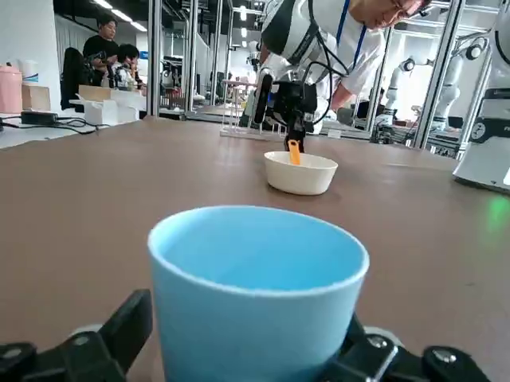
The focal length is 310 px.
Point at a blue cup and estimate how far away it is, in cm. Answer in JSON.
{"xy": [257, 284], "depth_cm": 14.1}
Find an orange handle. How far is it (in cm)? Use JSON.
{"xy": [292, 143], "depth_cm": 56.5}
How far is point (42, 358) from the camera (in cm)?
9.9
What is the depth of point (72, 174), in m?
0.44
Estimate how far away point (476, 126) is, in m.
0.68
